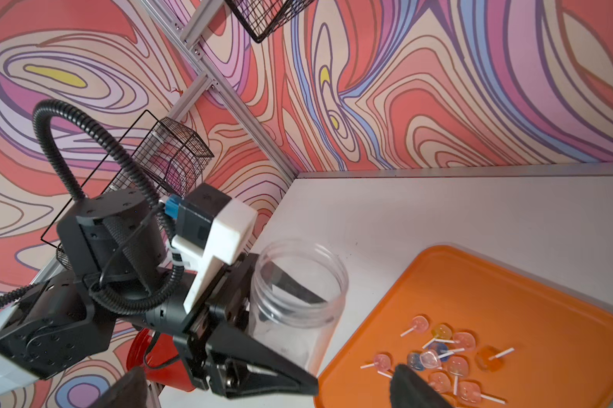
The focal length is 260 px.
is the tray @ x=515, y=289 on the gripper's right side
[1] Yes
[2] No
[1]
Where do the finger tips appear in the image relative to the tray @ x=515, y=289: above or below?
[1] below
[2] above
[1]
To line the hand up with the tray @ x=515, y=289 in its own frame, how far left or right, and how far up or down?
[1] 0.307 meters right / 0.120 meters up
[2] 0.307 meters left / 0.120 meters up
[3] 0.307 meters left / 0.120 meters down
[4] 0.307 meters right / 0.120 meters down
[4]
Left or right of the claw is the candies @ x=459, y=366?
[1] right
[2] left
[1]
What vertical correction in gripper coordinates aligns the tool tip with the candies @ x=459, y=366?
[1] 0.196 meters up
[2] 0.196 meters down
[2]
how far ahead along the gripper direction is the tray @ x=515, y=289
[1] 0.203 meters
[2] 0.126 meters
[1]
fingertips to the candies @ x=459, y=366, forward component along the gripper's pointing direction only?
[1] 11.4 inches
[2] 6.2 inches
[2]
